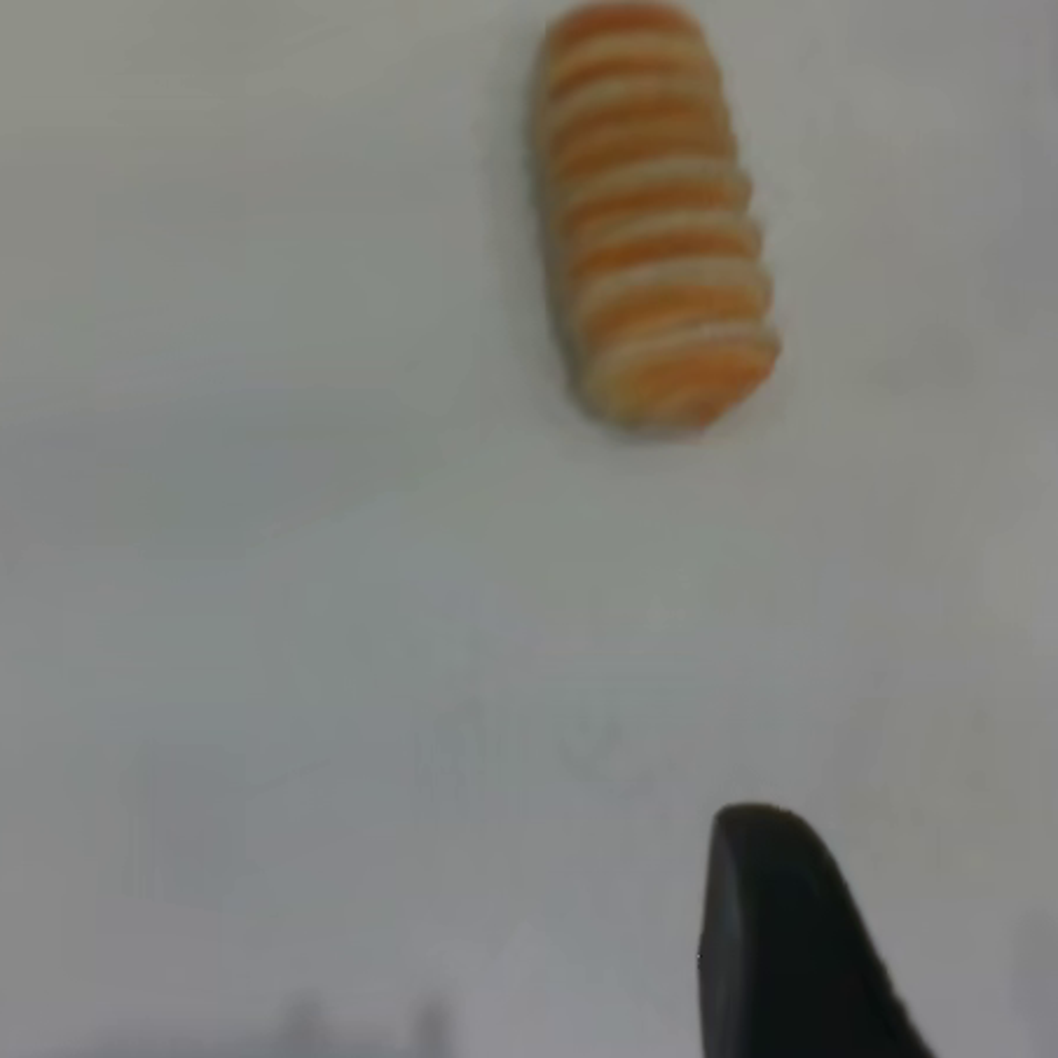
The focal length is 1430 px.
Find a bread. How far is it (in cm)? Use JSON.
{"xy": [654, 235], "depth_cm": 42.8}
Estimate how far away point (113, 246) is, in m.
0.456
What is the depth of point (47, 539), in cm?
42.3
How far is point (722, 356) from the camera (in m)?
0.418
